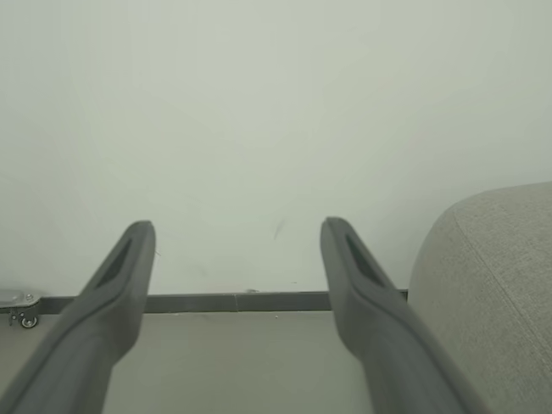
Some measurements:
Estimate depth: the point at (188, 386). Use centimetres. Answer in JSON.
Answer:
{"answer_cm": 75.7}
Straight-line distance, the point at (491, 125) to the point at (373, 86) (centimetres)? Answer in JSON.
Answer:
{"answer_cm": 20.1}
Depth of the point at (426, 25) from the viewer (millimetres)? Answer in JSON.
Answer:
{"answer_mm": 673}
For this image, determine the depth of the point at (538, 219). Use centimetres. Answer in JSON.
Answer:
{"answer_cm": 46.9}
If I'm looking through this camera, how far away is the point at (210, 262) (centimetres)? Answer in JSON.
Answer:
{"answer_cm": 90.0}
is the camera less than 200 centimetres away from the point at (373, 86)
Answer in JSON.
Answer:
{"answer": true}
